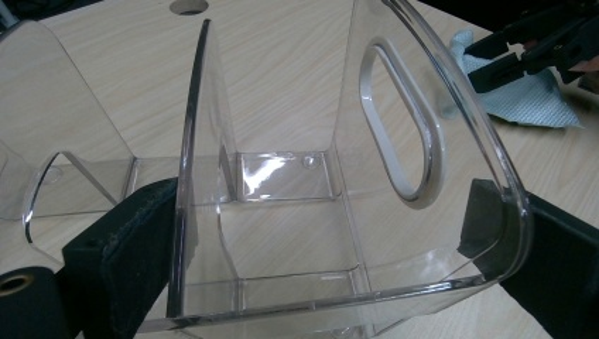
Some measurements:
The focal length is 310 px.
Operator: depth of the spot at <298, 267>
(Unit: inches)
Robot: 8.0 in
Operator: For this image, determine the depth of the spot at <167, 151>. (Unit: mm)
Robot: 256 mm
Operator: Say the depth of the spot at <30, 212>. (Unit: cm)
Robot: 21.5 cm
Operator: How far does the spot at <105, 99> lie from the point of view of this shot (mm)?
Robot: 289 mm
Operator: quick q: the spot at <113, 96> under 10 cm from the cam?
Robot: No
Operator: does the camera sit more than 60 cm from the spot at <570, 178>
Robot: No
